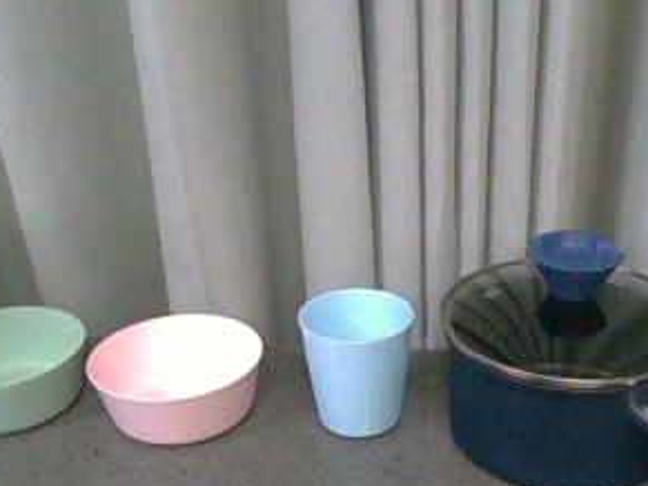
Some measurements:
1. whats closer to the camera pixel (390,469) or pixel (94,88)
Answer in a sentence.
Pixel (390,469) is closer to the camera.
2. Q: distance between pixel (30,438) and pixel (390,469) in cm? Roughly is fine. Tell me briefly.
Roughly 25 cm in a straight line.
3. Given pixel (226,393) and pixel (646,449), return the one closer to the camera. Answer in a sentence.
Pixel (646,449) is closer.
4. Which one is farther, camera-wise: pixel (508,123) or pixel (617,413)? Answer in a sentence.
I'd go with pixel (508,123).
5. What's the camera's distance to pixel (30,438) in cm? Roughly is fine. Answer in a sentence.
That's 62 cm.
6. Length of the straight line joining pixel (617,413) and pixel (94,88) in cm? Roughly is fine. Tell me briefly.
Looks like 44 cm.
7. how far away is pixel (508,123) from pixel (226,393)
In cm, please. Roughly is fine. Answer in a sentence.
It's about 26 cm.
